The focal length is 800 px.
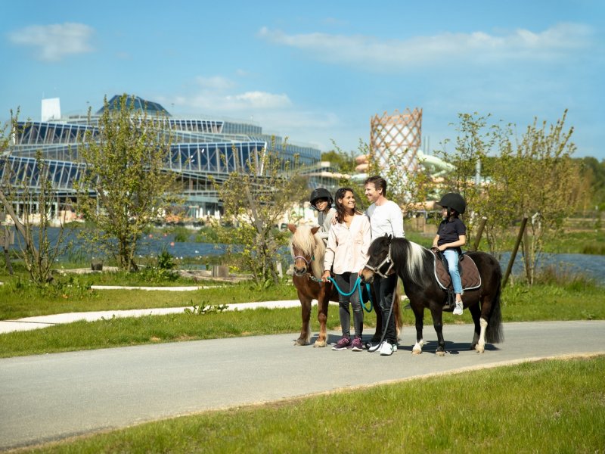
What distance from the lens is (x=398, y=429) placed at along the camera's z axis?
5996 millimetres

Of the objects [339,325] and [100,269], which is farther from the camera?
[100,269]

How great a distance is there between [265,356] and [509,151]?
49.6 ft

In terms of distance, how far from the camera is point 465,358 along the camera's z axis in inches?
407

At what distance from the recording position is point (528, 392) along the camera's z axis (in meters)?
7.38

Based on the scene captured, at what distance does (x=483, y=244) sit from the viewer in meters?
24.8

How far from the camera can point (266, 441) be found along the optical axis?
564cm

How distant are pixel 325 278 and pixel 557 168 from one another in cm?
1541

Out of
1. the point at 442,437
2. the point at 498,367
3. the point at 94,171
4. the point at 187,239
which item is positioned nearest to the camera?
the point at 442,437

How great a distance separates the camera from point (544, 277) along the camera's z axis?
923 inches

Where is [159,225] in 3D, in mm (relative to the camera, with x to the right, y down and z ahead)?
(-4296, -57, 24125)

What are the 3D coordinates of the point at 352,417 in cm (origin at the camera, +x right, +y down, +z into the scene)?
(40, 152, 639)

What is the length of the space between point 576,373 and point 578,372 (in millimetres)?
57

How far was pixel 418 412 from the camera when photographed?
21.6 ft

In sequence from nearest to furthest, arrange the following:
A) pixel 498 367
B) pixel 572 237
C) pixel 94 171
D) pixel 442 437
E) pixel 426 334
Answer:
1. pixel 442 437
2. pixel 498 367
3. pixel 426 334
4. pixel 94 171
5. pixel 572 237

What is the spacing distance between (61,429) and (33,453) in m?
0.78

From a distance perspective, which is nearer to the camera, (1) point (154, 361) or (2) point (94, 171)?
(1) point (154, 361)

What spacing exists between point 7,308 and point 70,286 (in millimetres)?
2205

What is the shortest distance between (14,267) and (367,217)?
16.8 m

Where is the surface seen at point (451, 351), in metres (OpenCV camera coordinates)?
(2.05, 1.71, 10.98)

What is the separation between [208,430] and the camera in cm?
597

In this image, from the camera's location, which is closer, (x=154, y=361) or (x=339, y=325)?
(x=154, y=361)

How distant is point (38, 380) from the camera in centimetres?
814
